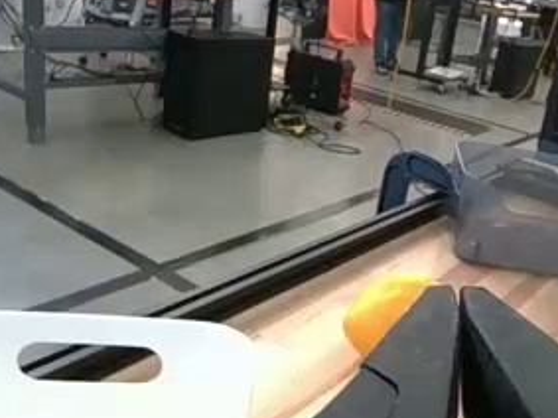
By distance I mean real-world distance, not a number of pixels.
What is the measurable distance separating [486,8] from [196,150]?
120.70 inches

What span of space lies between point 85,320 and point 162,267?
2114 mm

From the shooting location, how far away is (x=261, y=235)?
2.703 meters

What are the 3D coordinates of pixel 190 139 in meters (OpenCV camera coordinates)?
(-0.491, -0.405, 3.858)

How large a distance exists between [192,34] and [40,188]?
1378 mm

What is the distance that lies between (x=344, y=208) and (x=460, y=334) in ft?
9.891

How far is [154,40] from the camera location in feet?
12.798

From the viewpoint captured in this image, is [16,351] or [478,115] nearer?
[16,351]

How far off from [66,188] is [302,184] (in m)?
1.086

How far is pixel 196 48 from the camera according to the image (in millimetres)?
3698

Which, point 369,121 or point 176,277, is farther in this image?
point 369,121

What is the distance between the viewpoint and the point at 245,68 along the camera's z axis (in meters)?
3.924

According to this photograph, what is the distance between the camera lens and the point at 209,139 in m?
3.914

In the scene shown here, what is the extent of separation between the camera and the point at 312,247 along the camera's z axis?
528 mm

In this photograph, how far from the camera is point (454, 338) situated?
3.15 inches

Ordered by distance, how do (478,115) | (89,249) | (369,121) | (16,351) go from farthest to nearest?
(478,115)
(369,121)
(89,249)
(16,351)

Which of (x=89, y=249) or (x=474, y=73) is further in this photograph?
(x=474, y=73)

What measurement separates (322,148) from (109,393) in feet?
12.033

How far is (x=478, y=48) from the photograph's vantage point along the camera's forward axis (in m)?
5.747

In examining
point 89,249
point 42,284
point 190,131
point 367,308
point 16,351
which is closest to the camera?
point 16,351

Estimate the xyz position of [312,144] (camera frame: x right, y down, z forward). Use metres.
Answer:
(0.217, -0.395, 3.985)

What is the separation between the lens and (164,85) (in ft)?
13.083

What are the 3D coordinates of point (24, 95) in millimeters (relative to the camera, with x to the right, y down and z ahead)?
(-1253, -573, 3516)
